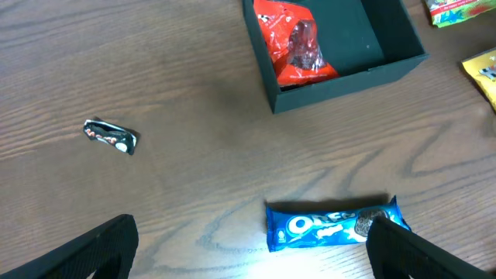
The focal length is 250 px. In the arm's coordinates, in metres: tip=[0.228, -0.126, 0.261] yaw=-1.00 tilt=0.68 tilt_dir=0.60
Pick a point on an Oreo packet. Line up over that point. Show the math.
Oreo packet: pixel (318, 229)
Spot straight below the gripper: (252, 205)
Error right in the image ≈ 0.081 m
Error up in the image ≈ -0.026 m
Image right, in the arm's axes = (cos(yaw), sin(yaw)) = (cos(-1.00), sin(-1.00)) = (0.540, -0.841)
Image up, in the arm's axes = (-sin(yaw), cos(yaw)) = (0.841, 0.540)
Move = error right × image right + error up × image up = 0.081 × (0.540, -0.841) + (-0.026) × (0.841, 0.540) = (0.022, -0.082) m
New position = tip + move = (0.228, -0.126) + (0.022, -0.082) = (0.250, -0.208) m
Distance to move = √(0.022² + (-0.082)²) = 0.085 m
Lined up to begin with (within 0.02 m)? 0.085 ≥ 0.02, so no
